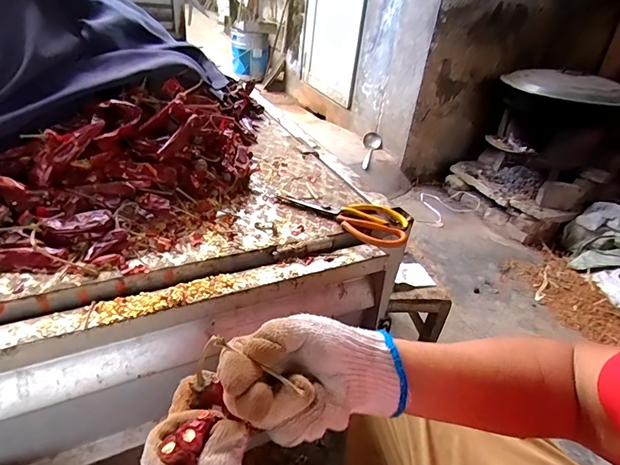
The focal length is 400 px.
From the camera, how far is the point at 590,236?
1.768m

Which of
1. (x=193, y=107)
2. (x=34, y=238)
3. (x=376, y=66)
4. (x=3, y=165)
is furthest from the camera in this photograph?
(x=376, y=66)

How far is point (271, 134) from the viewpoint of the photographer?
33.82 inches

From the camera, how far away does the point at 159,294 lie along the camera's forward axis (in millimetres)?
446

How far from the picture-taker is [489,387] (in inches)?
12.95

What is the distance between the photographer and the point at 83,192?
522mm

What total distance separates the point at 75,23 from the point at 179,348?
1.590ft

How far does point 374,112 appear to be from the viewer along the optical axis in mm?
2257

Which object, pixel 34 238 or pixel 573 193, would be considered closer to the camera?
pixel 34 238

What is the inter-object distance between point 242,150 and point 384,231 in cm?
26.8

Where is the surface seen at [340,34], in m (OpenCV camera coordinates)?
(0.177, -1.132, 2.297)

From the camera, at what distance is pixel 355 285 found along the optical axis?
2.042ft

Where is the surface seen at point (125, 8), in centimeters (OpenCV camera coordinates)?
(-31.0, -37.5, 67.2)

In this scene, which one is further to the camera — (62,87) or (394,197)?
(394,197)

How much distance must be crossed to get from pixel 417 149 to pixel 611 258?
1.014 m

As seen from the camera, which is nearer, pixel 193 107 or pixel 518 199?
pixel 193 107

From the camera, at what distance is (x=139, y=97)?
24.27 inches

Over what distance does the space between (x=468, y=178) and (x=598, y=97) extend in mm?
632

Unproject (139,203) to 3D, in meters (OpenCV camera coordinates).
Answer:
(-0.223, -0.038, 0.525)

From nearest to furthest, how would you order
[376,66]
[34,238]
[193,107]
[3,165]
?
[34,238] → [3,165] → [193,107] → [376,66]

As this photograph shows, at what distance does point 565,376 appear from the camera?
0.343m

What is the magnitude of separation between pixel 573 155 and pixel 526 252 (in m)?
0.526

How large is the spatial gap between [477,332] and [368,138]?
1261 millimetres
